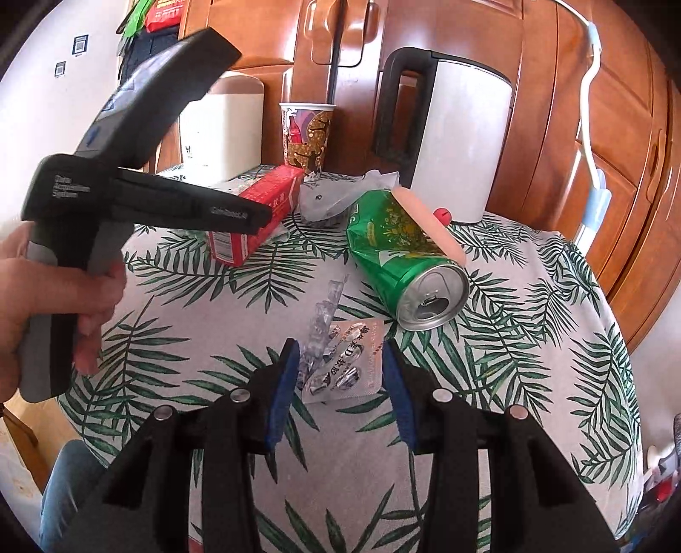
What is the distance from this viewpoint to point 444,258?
15.1 centimetres

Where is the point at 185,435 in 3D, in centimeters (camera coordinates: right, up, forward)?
(-4.7, -4.7, 6.1)

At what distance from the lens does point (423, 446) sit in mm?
62

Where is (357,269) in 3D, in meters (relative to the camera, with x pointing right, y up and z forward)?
(0.018, 0.011, 0.223)

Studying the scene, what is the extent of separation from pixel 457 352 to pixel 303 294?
4.60 inches

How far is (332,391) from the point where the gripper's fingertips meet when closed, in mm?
22

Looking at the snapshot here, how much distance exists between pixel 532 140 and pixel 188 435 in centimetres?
55.4

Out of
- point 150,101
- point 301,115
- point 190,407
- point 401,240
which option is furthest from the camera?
point 301,115

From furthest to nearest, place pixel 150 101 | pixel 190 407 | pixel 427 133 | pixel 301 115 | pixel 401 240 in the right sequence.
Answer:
pixel 301 115 > pixel 427 133 > pixel 401 240 > pixel 190 407 > pixel 150 101

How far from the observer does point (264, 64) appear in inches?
14.11

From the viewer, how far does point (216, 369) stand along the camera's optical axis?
0.134 m

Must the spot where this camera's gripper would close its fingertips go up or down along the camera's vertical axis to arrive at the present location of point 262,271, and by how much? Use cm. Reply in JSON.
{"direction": "up", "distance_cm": 4.6}

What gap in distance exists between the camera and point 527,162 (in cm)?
34.3

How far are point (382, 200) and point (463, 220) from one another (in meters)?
0.158

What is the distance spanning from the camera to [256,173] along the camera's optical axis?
42.2cm

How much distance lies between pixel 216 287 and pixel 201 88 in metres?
0.143

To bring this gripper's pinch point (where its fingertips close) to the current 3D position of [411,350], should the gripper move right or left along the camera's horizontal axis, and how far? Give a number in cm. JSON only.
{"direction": "right", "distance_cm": 4.7}

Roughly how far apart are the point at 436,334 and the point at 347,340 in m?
0.067

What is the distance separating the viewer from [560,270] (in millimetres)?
250

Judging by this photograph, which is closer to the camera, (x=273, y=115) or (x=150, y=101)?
(x=150, y=101)

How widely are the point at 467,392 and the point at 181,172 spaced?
57.7 cm

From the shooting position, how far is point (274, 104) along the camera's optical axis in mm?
398

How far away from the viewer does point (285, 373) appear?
0.092 meters

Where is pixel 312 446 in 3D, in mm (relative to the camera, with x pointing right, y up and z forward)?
(-12, -78, 107)

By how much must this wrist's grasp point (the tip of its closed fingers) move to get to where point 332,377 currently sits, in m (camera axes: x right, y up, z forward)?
(-0.004, -0.015, 0.007)

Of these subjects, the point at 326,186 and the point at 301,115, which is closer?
the point at 326,186

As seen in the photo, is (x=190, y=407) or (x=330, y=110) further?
(x=330, y=110)
